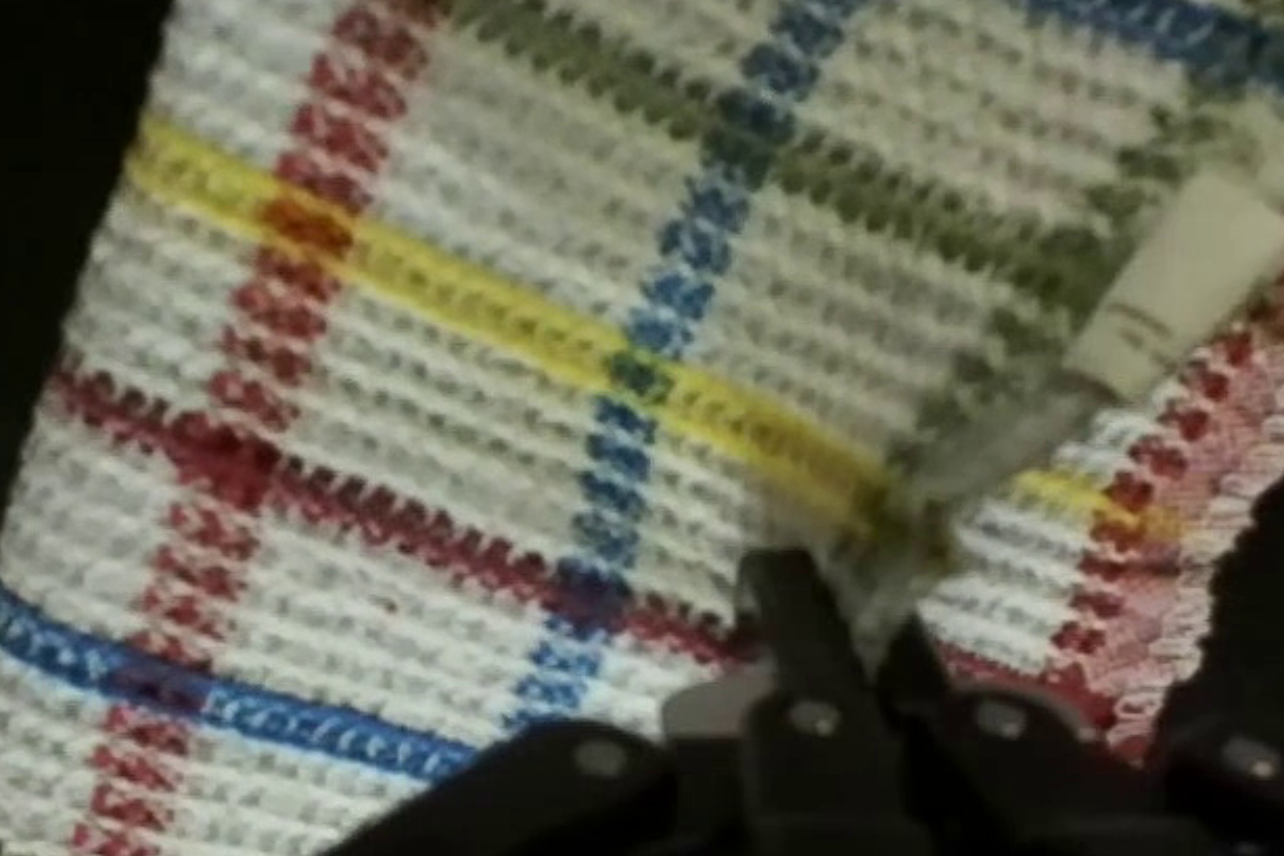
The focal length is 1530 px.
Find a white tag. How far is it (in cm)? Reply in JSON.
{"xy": [1218, 248], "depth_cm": 17.8}
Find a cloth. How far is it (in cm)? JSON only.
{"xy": [705, 76], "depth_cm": 17.0}
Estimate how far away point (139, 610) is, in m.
0.179
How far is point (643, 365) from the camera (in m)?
0.178
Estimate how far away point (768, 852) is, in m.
0.103
